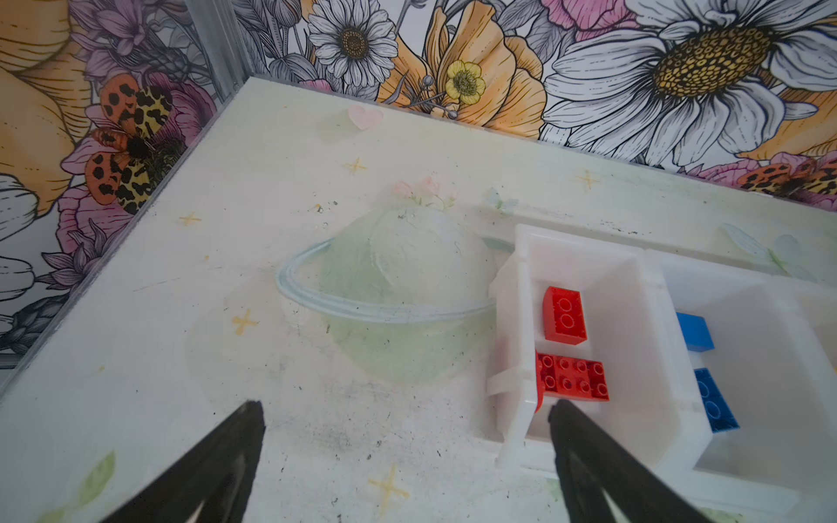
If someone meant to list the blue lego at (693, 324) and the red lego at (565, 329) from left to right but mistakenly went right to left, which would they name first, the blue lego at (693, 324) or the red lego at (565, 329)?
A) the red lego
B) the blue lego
B
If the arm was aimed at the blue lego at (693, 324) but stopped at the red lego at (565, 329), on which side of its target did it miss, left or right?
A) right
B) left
B
